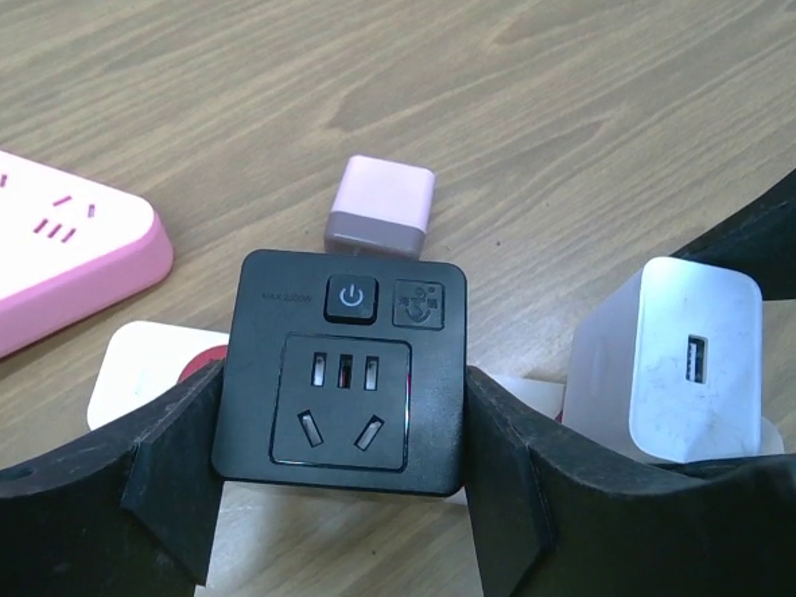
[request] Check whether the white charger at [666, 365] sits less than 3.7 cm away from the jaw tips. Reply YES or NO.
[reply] NO
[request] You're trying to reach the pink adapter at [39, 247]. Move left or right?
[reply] left
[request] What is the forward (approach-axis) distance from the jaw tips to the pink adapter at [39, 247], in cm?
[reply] 6.6 cm
